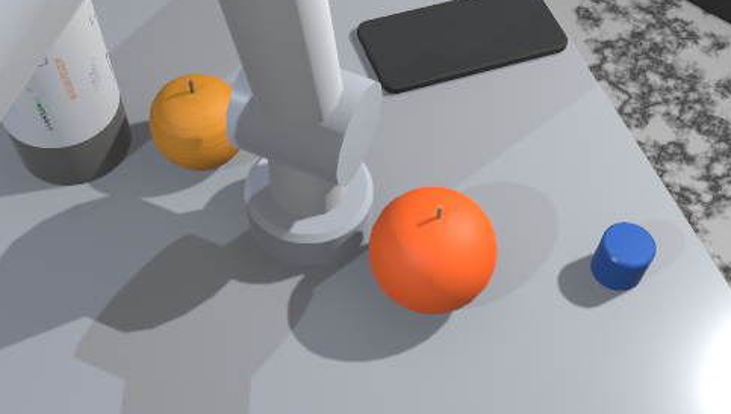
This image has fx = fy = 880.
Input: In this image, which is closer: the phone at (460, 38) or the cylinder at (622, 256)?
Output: The cylinder.
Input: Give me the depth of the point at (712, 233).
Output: 148.4 cm.
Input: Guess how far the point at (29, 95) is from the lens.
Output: 52.1 cm.
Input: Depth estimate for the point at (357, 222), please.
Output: 54.5 cm.
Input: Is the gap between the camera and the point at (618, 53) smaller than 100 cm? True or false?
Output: False.
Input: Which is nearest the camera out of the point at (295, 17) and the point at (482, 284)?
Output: The point at (295, 17).
